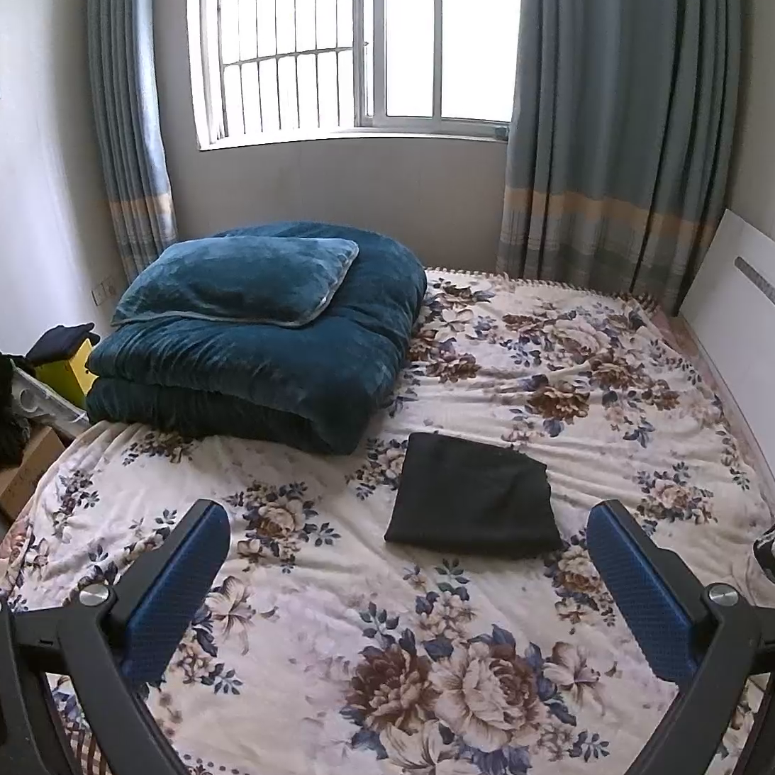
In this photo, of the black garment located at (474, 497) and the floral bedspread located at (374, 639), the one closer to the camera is the floral bedspread.
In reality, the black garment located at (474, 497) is 29.4 cm wide.
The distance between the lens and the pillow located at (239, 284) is 97.6 cm.
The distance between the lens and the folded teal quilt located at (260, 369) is 81.8 cm.
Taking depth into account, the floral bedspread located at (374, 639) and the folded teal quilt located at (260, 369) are 54.2 cm apart.
